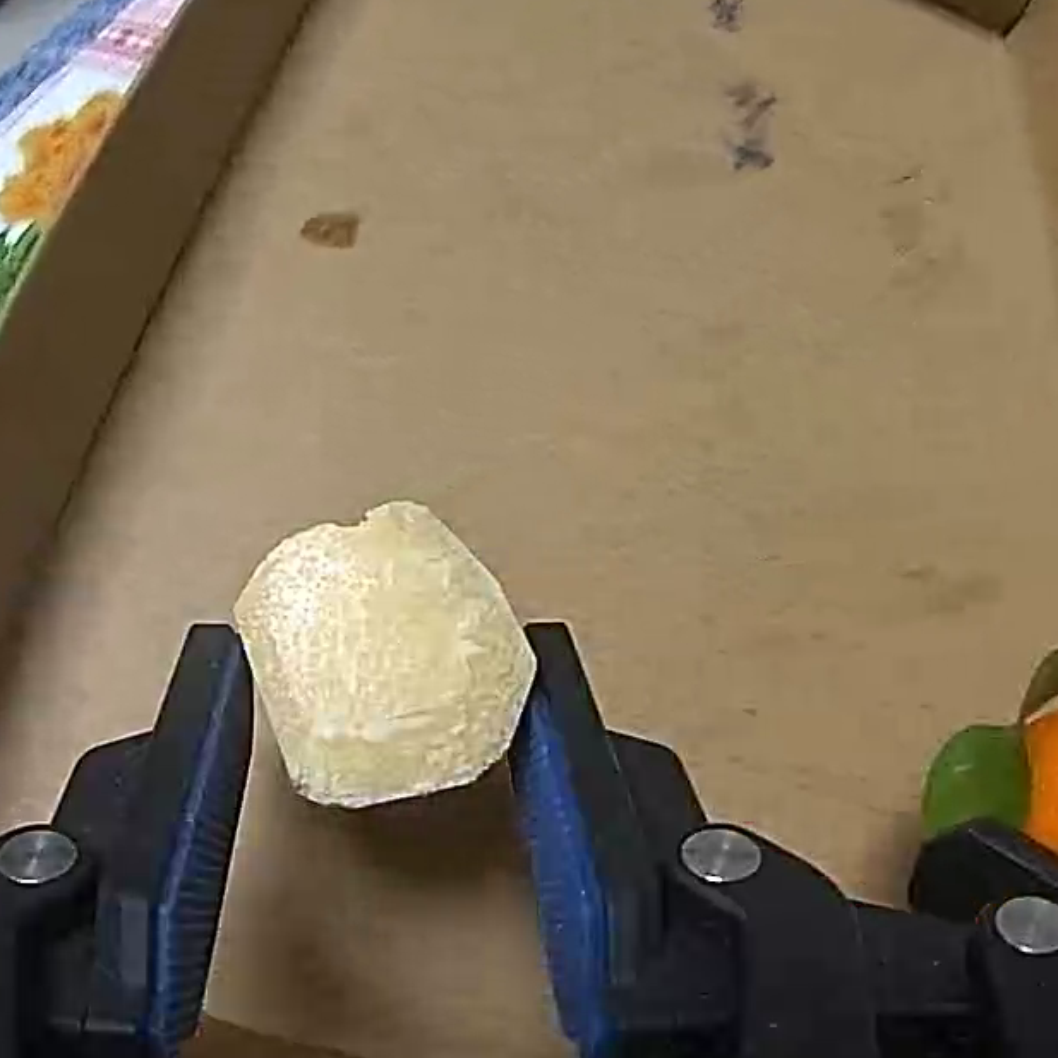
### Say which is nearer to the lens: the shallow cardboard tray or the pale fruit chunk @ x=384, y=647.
the pale fruit chunk

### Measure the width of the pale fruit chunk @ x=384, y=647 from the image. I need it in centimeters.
around 2.7 cm

